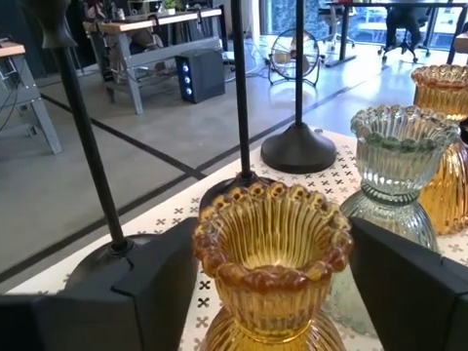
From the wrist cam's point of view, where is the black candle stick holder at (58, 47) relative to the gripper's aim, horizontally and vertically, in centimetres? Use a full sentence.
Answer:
Lining up the fingers on the black candle stick holder at (58, 47) means moving them 7.9cm to the left and 6.1cm up.
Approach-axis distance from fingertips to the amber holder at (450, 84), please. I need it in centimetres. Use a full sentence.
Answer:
Looking down the gripper's axis, the fingertips are behind the amber holder at (450, 84) by 9.0cm.
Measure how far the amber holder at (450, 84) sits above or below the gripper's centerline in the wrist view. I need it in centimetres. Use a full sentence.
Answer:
In the gripper frame, the vertical correction needed to align with the amber holder at (450, 84) is 4.5cm up.
